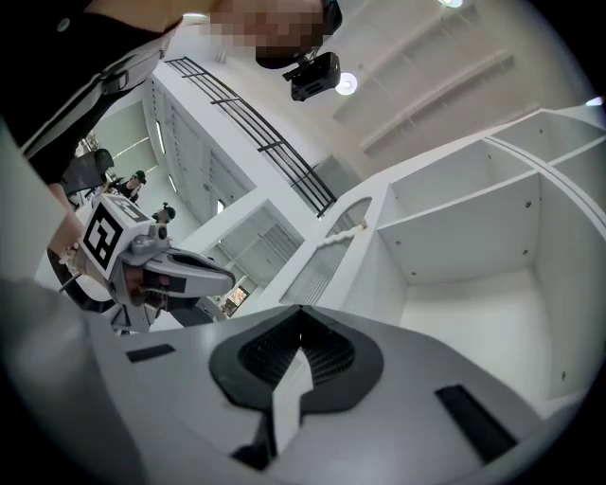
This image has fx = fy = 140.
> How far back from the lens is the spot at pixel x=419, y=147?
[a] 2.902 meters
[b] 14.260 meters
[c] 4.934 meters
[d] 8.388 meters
[a] 2.902 meters
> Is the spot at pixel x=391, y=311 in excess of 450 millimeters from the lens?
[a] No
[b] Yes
[a] No
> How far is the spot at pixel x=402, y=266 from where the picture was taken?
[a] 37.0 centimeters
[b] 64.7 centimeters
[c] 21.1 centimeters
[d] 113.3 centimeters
[a] 37.0 centimeters
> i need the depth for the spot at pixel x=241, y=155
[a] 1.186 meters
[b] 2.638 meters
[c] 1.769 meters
[c] 1.769 meters
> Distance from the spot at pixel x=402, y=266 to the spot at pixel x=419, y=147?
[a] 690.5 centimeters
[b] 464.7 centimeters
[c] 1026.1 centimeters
[b] 464.7 centimeters
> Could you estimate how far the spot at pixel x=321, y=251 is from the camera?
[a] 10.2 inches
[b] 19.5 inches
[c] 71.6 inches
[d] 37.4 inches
[b] 19.5 inches
